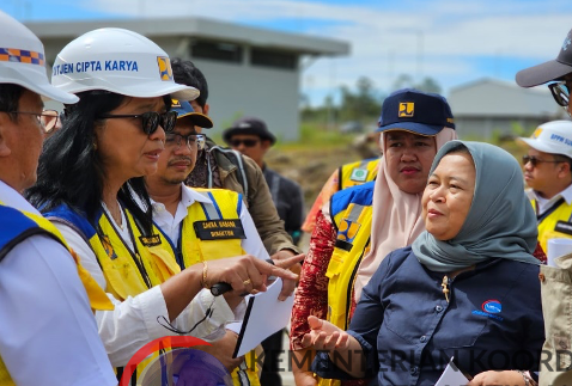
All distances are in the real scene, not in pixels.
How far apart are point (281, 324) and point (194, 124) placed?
1.23 m

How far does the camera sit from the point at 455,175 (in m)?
2.89

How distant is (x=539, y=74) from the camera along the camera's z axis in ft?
7.79

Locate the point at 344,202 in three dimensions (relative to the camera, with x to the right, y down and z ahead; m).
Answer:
(0.30, 0.05, 3.77)

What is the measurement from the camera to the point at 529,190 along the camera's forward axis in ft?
18.9

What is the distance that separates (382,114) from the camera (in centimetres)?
393

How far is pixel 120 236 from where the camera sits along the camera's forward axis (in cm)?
266

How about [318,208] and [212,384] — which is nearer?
[212,384]

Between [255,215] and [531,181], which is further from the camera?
[531,181]

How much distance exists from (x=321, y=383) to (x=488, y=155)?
1377mm

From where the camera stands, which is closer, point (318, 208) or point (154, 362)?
point (154, 362)

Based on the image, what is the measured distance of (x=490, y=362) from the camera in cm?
265

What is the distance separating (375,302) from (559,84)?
1.16 m

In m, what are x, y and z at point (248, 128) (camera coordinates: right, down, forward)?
(-0.34, -0.59, 6.77)

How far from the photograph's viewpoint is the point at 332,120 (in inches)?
2211

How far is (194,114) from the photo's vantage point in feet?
11.6

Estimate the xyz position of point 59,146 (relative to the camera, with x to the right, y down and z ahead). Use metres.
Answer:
(-0.78, -0.16, 2.58)

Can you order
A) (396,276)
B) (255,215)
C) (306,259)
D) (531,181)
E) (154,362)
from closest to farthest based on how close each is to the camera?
1. (154,362)
2. (396,276)
3. (306,259)
4. (255,215)
5. (531,181)

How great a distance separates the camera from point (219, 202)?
11.4ft

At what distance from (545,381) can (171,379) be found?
122cm

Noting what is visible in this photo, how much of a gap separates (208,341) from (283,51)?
39.9m

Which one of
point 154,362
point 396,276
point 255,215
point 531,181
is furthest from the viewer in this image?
point 531,181

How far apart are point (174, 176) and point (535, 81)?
170 cm
